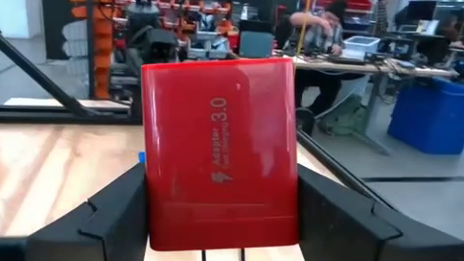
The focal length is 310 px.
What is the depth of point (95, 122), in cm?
73.1
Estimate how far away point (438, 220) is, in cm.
186.3
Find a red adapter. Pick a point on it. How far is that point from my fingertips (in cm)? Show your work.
Where the fingertips would meet: at (218, 175), depth ≈ 10.9 cm
Red adapter: at (220, 111), depth ≈ 8.6 cm
Ahead = object depth - fingertip depth = 8.6 - 10.9 = -2.3 cm
Right of the fingertips ≈ -0.2 cm
Down from the fingertips ≈ -2.2 cm
Straight-line distance = √(ahead² + right² + down²) = √((-2.3)² + (-0.2)² + (-2.2)²) = 3.2 cm
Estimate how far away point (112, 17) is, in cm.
245.8
